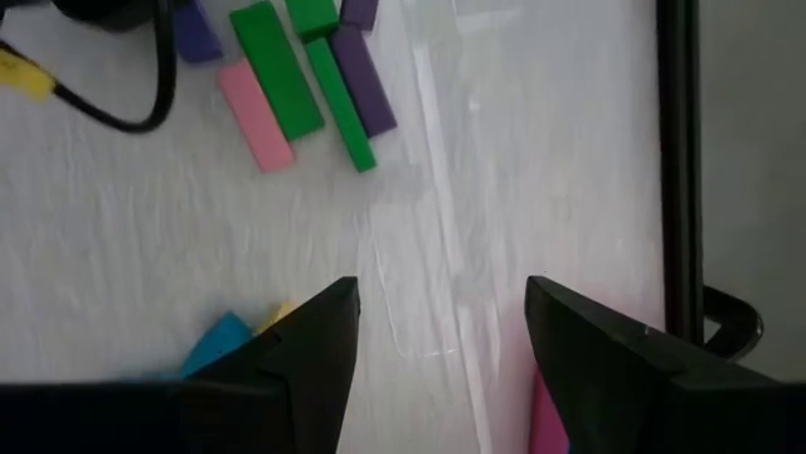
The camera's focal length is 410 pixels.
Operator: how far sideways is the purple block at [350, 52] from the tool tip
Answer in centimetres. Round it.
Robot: 5 centimetres left
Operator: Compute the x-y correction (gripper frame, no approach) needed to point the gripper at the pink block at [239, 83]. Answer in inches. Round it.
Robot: 5 inches left; 2 inches up
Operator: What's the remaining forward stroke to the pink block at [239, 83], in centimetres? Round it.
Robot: 20 centimetres
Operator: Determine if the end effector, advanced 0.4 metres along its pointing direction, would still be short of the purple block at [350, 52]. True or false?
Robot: false
